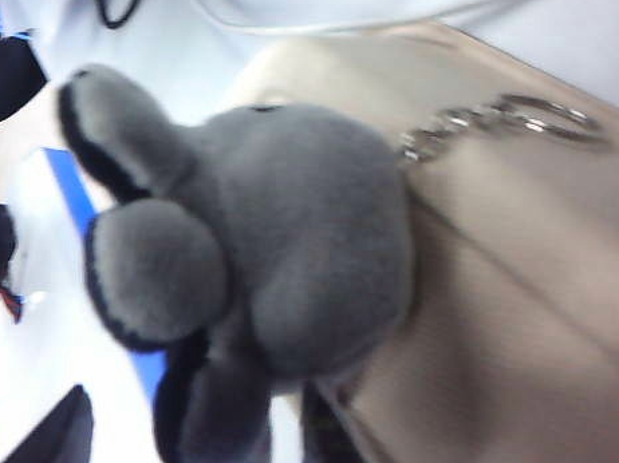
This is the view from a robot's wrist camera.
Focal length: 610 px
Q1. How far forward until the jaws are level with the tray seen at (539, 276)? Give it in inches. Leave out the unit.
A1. 0.7

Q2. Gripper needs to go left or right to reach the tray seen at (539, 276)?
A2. right

